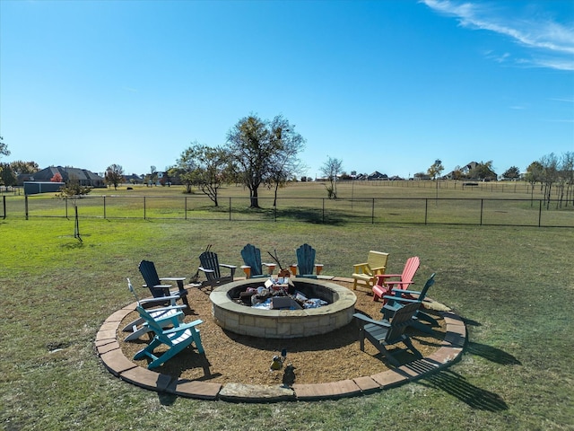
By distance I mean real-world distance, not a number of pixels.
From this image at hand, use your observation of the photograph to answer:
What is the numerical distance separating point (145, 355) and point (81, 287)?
3.96 meters

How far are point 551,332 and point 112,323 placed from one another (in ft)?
21.2

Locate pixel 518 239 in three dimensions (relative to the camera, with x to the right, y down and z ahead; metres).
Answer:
(8.82, 0.90, 14.55)

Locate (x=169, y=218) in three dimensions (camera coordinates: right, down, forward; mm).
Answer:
(-6536, 175, 21359)

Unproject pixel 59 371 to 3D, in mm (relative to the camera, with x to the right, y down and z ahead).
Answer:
(-2589, 1772, 4355)

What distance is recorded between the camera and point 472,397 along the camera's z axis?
386cm

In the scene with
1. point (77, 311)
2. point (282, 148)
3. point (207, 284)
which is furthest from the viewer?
point (282, 148)

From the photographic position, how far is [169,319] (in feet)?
15.6

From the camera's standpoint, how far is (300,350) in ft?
16.2

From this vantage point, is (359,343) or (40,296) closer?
(359,343)

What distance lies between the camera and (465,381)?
4.19 m

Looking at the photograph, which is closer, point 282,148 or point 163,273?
point 163,273

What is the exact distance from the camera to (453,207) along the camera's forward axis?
31.7m

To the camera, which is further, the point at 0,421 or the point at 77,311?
the point at 77,311

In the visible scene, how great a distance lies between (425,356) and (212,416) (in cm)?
278

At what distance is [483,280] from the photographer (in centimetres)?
869

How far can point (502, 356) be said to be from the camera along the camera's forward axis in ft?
15.9

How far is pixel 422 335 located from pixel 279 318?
212 centimetres

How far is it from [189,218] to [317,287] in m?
15.6

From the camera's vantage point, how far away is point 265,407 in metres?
3.68

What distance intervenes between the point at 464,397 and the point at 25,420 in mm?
4164

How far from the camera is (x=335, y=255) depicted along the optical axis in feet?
37.3

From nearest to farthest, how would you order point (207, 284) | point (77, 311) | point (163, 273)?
point (77, 311)
point (207, 284)
point (163, 273)
